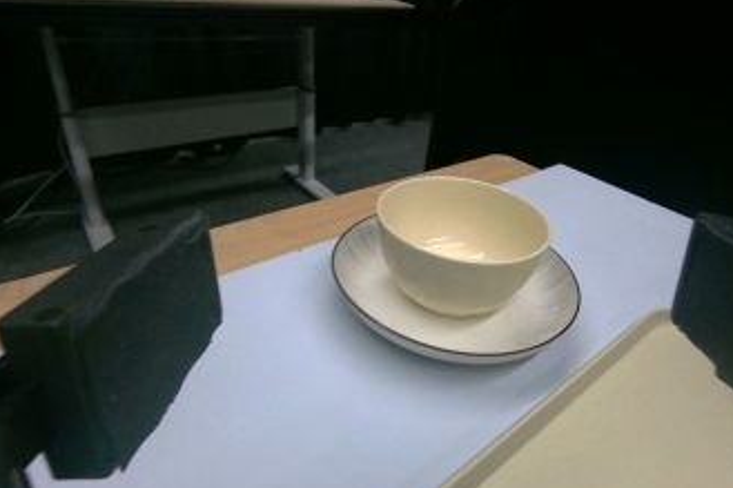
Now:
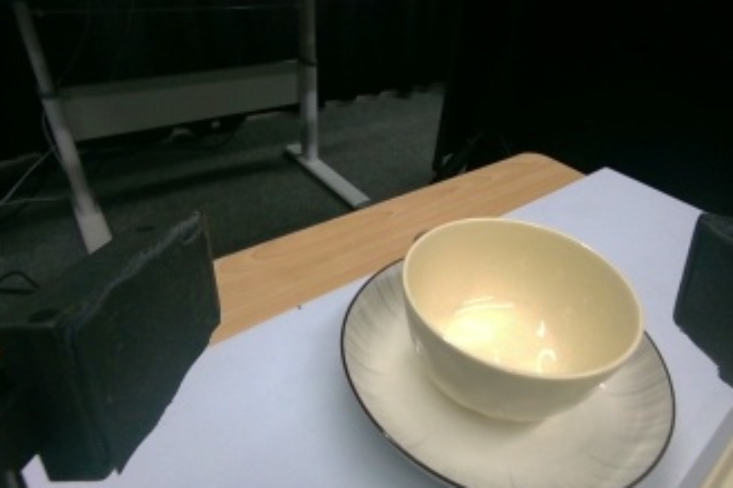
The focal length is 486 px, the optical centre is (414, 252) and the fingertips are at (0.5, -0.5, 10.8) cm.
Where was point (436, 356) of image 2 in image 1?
[404, 263]
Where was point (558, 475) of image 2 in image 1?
[497, 345]
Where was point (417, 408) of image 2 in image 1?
[391, 311]
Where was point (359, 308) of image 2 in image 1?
[346, 244]
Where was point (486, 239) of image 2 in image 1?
[444, 192]
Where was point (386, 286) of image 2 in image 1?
[367, 230]
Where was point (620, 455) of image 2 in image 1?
[544, 330]
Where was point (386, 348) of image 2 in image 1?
[366, 275]
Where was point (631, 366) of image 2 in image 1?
[544, 268]
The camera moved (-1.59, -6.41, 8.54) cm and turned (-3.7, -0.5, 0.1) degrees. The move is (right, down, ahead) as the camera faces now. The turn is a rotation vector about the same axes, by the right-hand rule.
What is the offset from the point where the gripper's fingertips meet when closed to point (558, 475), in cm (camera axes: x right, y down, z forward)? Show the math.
In image 1: (497, 345)
Lens distortion: small
Corrected for the turn = (497, 345) rotated by (3.7, 0.5, -0.1) degrees = (501, 313)
Parallax in y = 313 - 475 = -162 px
Pixels from centre = 313 - 252 = 61 px
Depth = (focal length * move down - pixels from centre * move ahead) / parallax = (486 * (-6.41) - 61 * 8.54) / (-162) = (-3115.26 - 520.94) / (-162) = -3636.2 / (-162) = 22.4 cm
Right of the camera = (x - centre x) * depth / focal length = (558 - 414) * 22.4 / 486 = 6.6 cm
Down from the camera = (y - centre y) * depth / focal length = (475 - 252) * 22.4 / 486 = 10.3 cm
From the fingertips = (right, down, depth) - fingertips = (6.6, 10.3, 22.4) - (0.5, -0.5, 10.8) = (6.1, 10.8, 11.6) cm
Would closing now pinch that exact spot? no
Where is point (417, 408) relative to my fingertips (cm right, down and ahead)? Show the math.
In image 1: (391, 311)
Lens distortion: small
Corrected for the turn = (391, 311) rotated by (3.7, 0.5, -0.1) degrees = (395, 279)
Parallax in y = 279 - 408 = -129 px
Pixels from centre = 279 - 252 = 27 px
Depth = (focal length * move down - pixels from centre * move ahead) / parallax = (486 * (-6.41) - 27 * 8.54) / (-129) = (-3115.26 - 230.58) / (-129) = -3345.84 / (-129) = 25.9 cm
Right of the camera = (x - centre x) * depth / focal length = (417 - 414) * 25.9 / 486 = 0.2 cm
Down from the camera = (y - centre y) * depth / focal length = (408 - 252) * 25.9 / 486 = 8.3 cm
From the fingertips = (right, down, depth) - fingertips = (0.2, 8.3, 25.9) - (0.5, -0.5, 10.8) = (-0.3, 8.8, 15.1) cm
Would closing now pinch that exact spot? no
